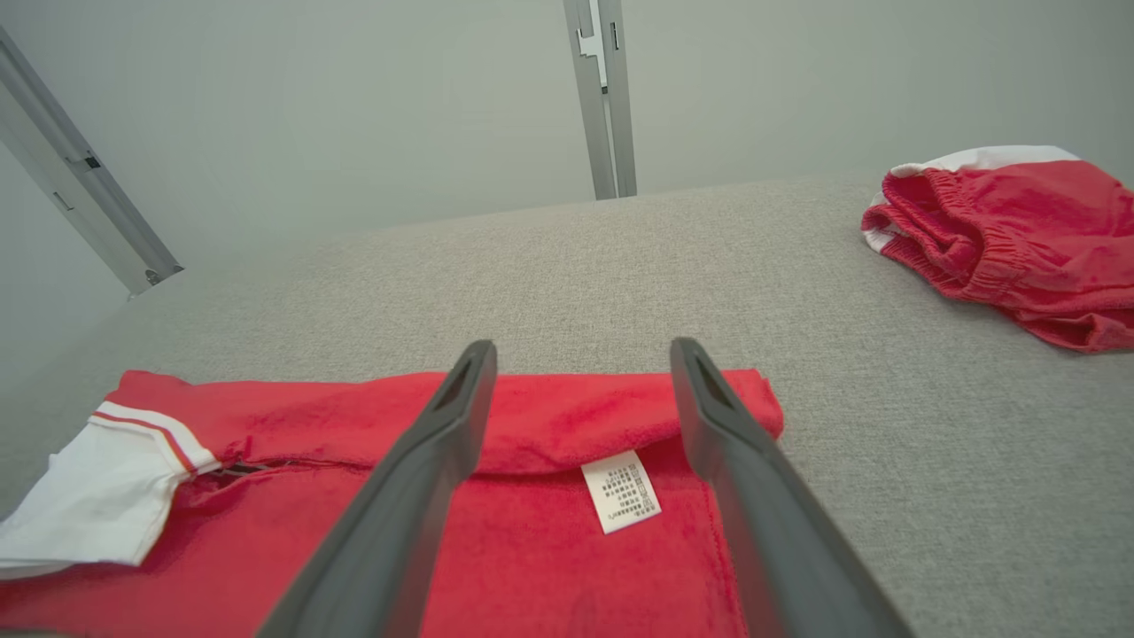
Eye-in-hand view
What's the minimum gripper opening that fits around the label?
A: 1.3 centimetres B: 5.1 centimetres C: 2.6 centimetres
C: 2.6 centimetres
